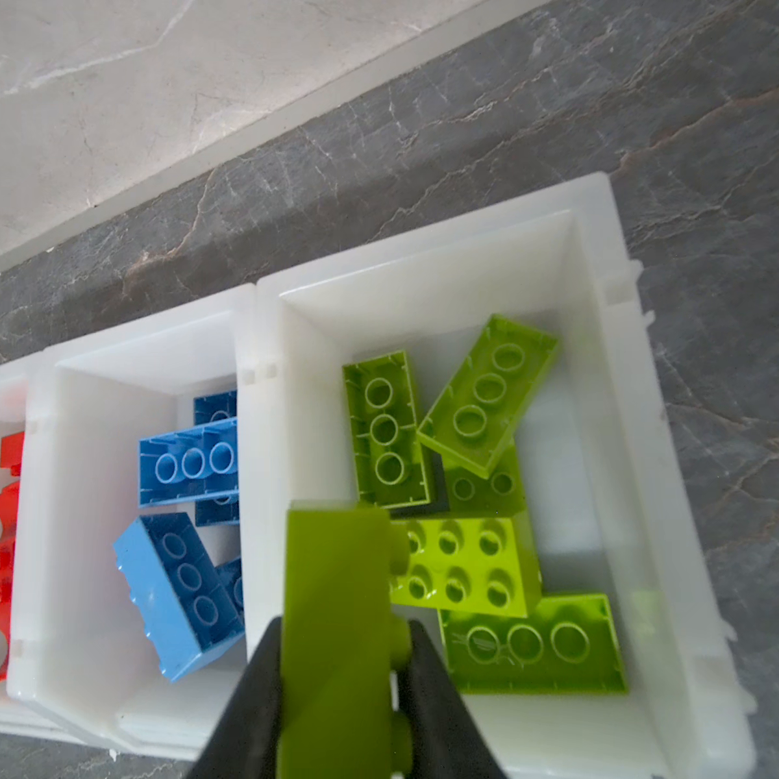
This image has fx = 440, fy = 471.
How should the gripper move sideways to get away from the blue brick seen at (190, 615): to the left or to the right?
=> right
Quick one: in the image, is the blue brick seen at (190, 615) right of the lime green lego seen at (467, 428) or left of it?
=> left
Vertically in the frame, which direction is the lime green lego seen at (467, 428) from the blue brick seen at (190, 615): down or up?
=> up
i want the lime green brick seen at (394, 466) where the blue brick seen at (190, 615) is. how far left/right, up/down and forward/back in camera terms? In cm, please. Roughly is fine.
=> 8 left / 6 down / 1 back
